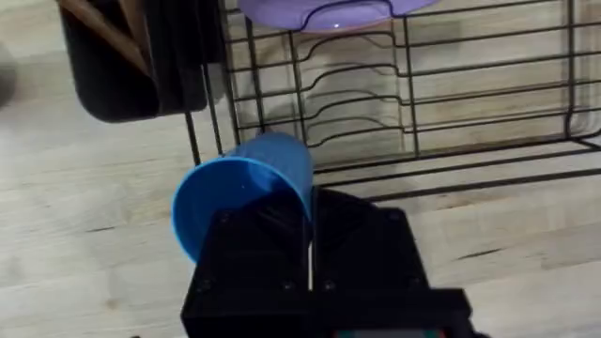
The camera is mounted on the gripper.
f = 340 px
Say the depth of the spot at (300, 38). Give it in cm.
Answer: Around 33.6cm.
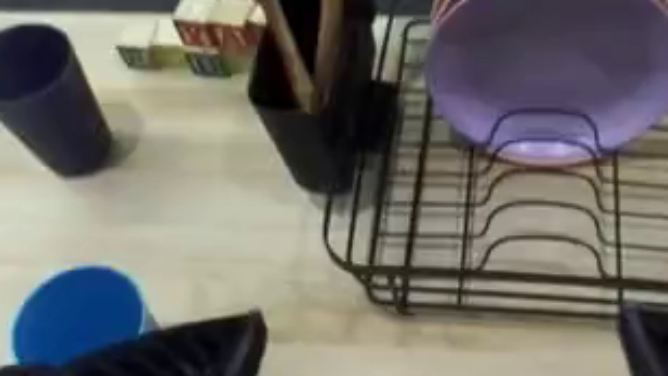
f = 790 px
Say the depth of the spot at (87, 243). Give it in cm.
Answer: Around 62.0cm.
